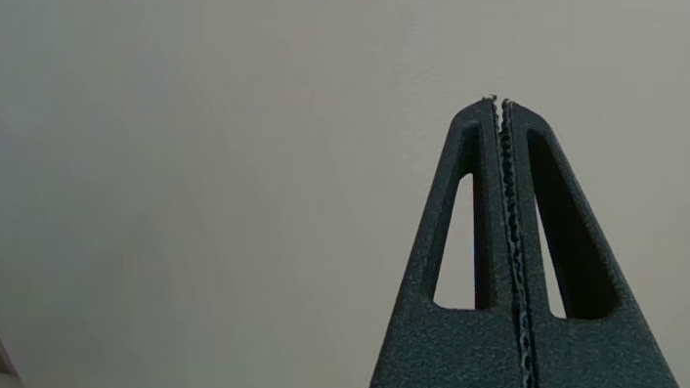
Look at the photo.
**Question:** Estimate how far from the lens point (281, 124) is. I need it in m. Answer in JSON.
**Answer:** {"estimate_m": 0.545}

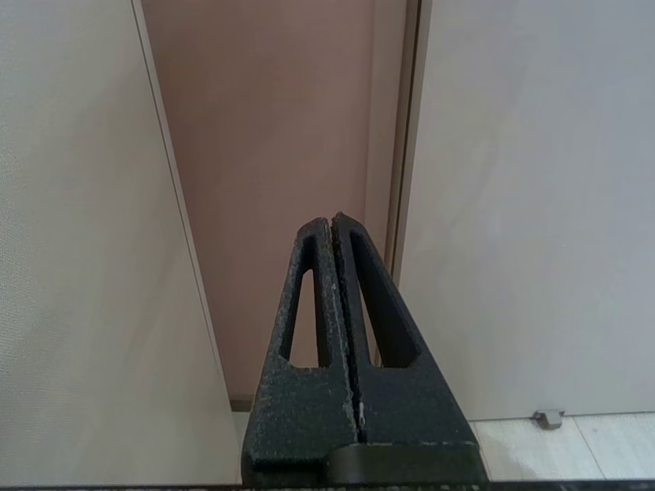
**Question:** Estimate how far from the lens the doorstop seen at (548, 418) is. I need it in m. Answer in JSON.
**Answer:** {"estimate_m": 0.849}

